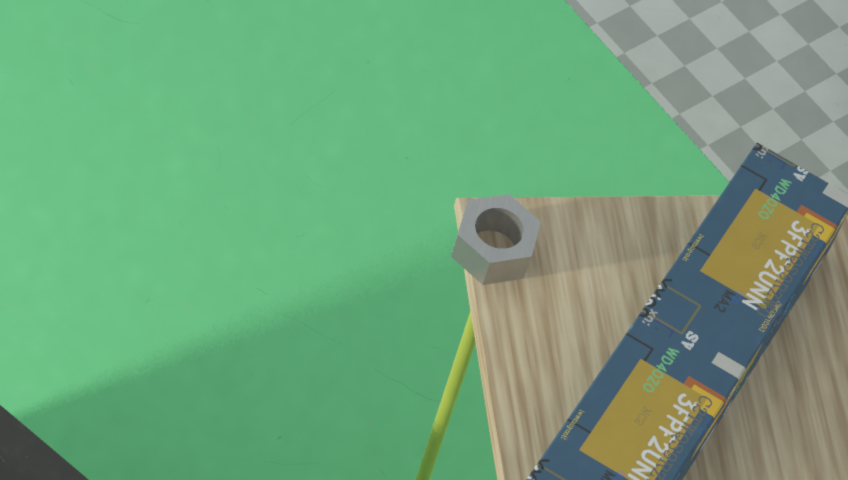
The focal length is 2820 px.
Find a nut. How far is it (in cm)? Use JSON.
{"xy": [500, 221], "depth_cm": 118.9}
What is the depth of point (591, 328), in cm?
117.6
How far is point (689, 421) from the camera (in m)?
1.108
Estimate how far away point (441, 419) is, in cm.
131.3
